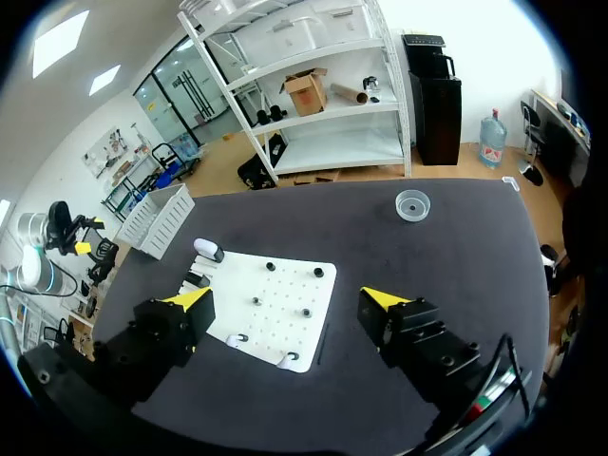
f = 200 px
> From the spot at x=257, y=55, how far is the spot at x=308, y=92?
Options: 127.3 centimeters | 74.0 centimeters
74.0 centimeters
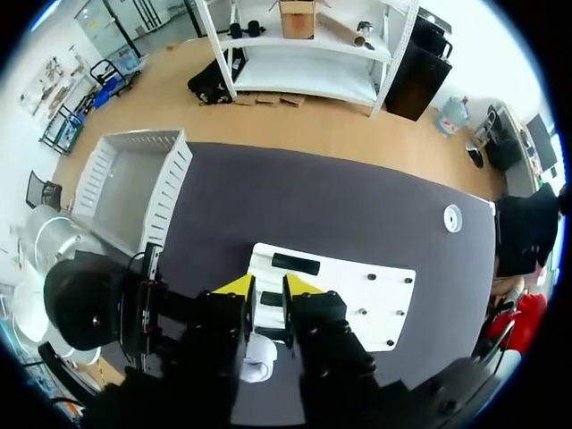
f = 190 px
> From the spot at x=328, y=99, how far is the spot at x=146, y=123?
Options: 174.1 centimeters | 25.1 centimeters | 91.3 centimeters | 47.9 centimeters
174.1 centimeters
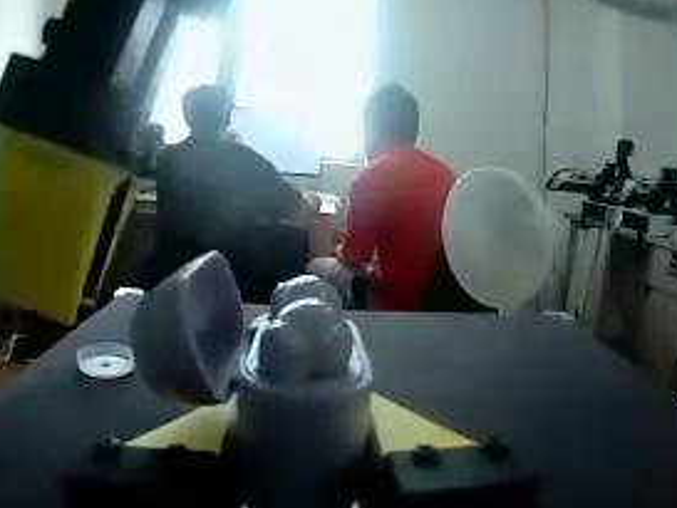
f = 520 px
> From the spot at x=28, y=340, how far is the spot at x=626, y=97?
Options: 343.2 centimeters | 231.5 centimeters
343.2 centimeters
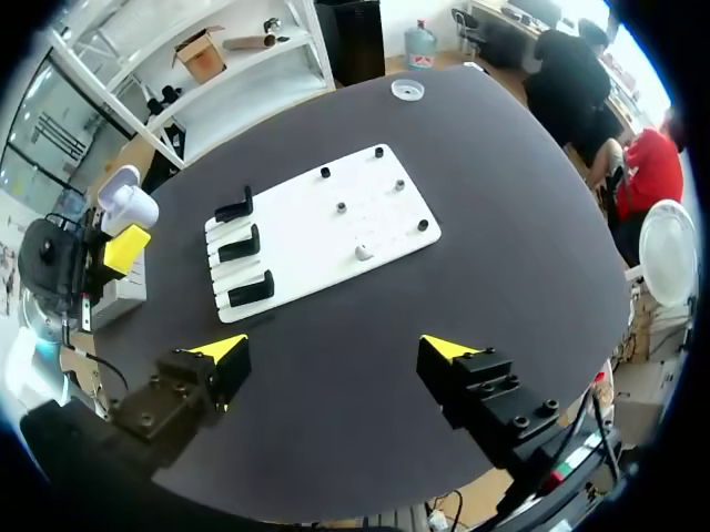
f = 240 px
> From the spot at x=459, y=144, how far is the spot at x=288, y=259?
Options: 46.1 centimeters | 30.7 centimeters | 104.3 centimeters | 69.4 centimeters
30.7 centimeters
